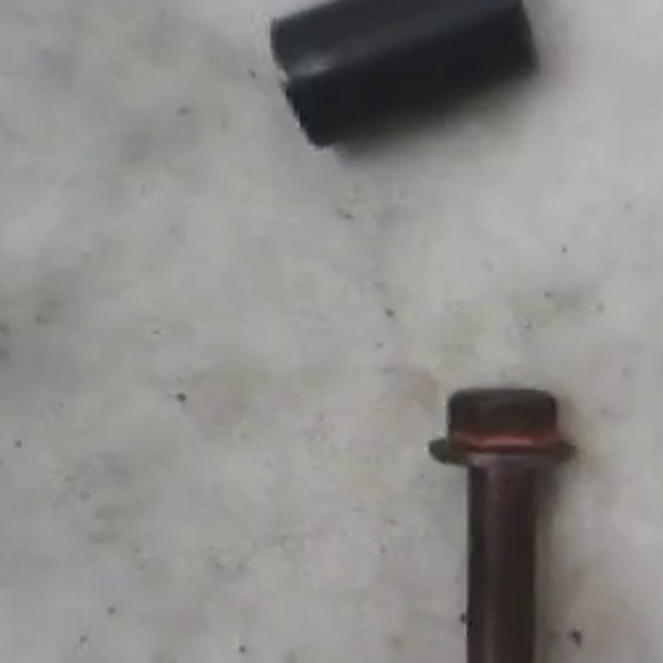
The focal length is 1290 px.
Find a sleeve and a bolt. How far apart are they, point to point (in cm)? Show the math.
Sleeve: at (404, 41), depth ≈ 17.2 cm
Bolt: at (494, 592), depth ≈ 17.9 cm
Offset across the image ≈ 7.5 cm
Depth offset = 17.9 - 17.2 = 0.7 cm
Straight-line distance = √(offset across the image² + depth offset²) = √(7.5² + 0.7²) = 7.5 cm
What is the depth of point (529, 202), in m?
0.186
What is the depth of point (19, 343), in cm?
19.6
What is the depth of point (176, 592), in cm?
19.5
